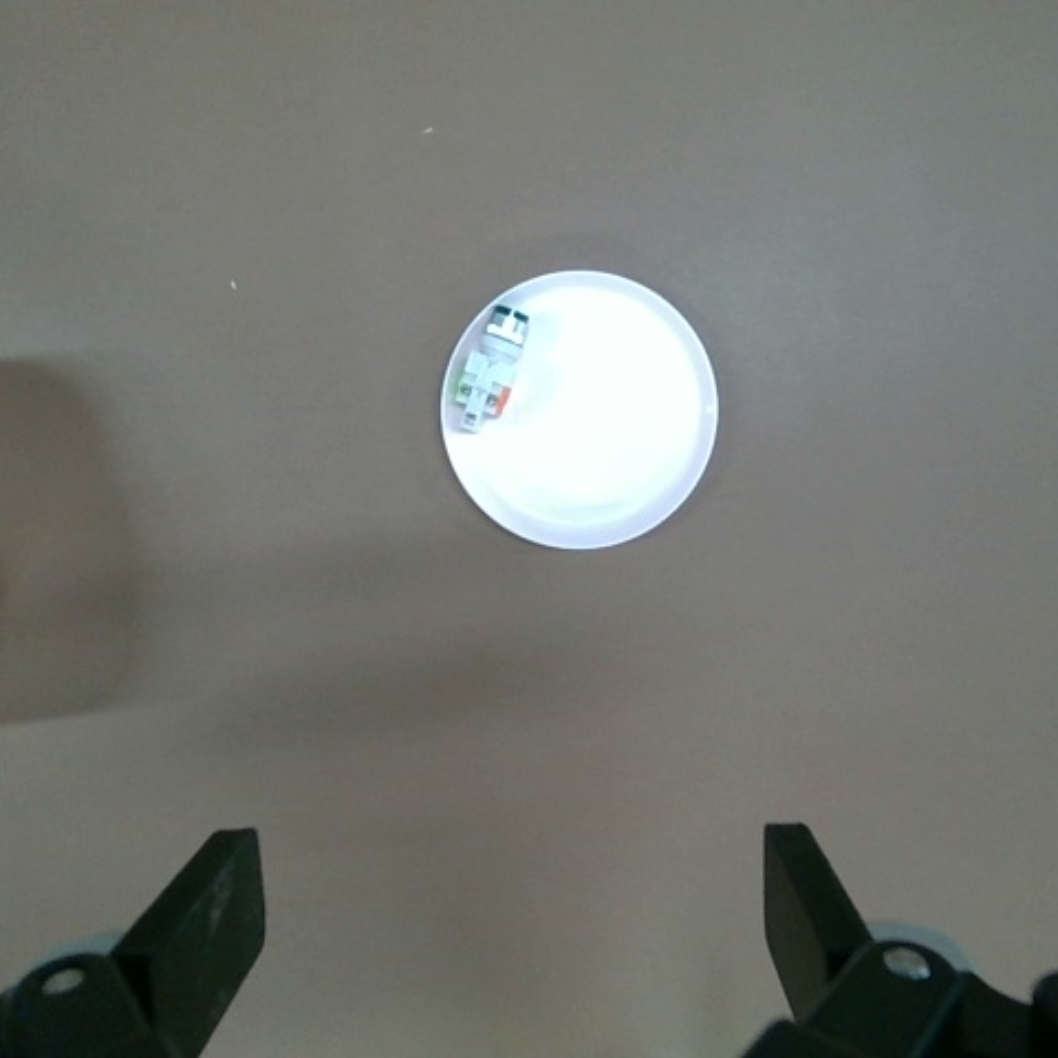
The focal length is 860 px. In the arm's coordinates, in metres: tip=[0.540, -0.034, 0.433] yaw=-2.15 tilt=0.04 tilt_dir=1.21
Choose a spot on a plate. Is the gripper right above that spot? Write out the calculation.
Plate: pixel (596, 450)
Where the gripper would land: (571, 542)
Error right in the image ≈ 0.017 m
Error up in the image ≈ 0.062 m
Image right, in the arm's axes = (cos(yaw), sin(yaw)) = (cos(-2.15), sin(-2.15)) = (-0.547, -0.837)
Image up, in the arm's axes = (-sin(yaw), cos(yaw)) = (0.837, -0.547)
Move = error right * image right + error up * image up = 0.017 * (-0.547, -0.837) + 0.062 * (0.837, -0.547) = (0.043, -0.048) m
New position = tip + move = (0.540, -0.034) + (0.043, -0.048) = (0.583, -0.082) m
Distance to move = sqrt(0.043^2 + (-0.048)^2) = 0.064 m
Lined up (within 0.02 m)? 0.064 >= 0.02, so no
